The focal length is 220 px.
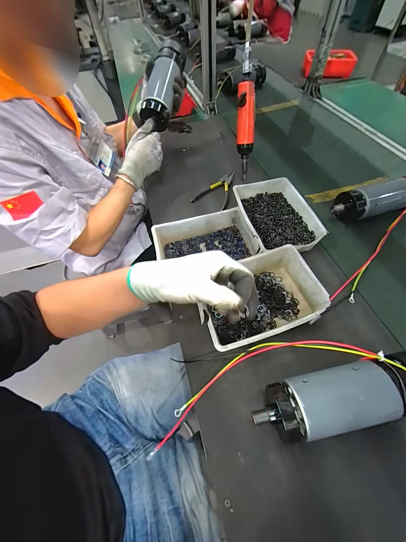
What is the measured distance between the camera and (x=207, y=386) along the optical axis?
34.2 centimetres

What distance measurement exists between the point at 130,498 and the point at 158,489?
4.6 centimetres

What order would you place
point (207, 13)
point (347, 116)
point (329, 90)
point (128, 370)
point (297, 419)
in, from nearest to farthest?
point (297, 419)
point (128, 370)
point (207, 13)
point (347, 116)
point (329, 90)

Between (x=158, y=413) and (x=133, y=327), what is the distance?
801 mm

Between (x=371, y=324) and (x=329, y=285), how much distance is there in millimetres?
95

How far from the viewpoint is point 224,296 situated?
0.240 metres

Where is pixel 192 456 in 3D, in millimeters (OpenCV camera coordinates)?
(-20, 374, 449)

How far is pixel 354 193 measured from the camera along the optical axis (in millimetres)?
507

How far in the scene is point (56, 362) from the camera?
108.3cm

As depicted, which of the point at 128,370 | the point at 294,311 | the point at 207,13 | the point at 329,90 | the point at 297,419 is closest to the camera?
the point at 297,419

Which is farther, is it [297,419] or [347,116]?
[347,116]

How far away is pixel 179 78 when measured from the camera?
1.780 feet

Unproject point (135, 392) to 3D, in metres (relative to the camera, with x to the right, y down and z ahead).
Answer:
(-0.142, 0.254, 0.466)

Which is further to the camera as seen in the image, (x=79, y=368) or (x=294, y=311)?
(x=79, y=368)

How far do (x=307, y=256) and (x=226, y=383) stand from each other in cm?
31.2

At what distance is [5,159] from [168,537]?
2.146ft

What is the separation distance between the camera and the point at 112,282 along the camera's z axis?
31.5 centimetres

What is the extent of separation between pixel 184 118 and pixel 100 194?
0.579 metres

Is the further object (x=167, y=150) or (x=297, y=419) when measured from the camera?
(x=167, y=150)

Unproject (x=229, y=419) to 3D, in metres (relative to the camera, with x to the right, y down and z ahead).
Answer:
(0.040, 0.220, 0.331)

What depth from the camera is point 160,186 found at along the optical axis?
65.2cm

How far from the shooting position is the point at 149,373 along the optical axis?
1.642 feet

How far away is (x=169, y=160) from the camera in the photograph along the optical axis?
74.0cm
